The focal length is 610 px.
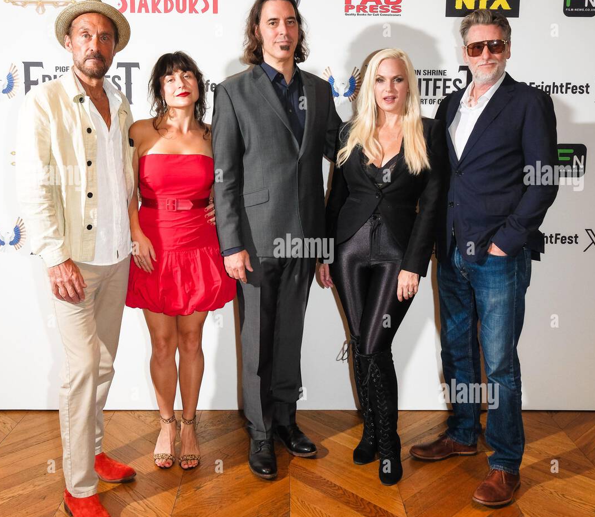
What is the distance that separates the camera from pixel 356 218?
2792 millimetres

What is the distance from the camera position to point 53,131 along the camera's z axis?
93.7 inches

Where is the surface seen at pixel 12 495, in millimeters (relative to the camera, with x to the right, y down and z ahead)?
(-1301, 1083, 2768)

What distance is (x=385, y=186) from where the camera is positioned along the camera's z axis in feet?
9.01

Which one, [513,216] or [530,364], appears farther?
[530,364]

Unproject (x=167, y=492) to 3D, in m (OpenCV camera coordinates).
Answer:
(-0.60, 1.07, 2.77)

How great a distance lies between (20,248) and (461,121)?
2587 mm

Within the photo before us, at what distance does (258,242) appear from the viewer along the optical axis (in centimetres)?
285

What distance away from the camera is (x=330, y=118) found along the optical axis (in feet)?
9.89

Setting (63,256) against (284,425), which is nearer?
(63,256)

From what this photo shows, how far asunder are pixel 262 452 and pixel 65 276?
1.28 metres

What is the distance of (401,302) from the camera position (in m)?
2.82

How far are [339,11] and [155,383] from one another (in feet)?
7.40

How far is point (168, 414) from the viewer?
10.1 ft

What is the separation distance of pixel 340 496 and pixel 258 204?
4.54 feet

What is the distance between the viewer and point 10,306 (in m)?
3.67

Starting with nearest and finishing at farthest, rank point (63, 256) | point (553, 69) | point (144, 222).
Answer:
point (63, 256) < point (144, 222) < point (553, 69)

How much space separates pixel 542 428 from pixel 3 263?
10.9ft

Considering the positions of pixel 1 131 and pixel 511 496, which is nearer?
pixel 511 496

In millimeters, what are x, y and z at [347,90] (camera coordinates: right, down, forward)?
(287, -959, 3513)

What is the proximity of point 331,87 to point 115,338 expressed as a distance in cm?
173

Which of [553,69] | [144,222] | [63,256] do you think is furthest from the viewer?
[553,69]

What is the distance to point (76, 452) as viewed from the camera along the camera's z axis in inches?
97.6
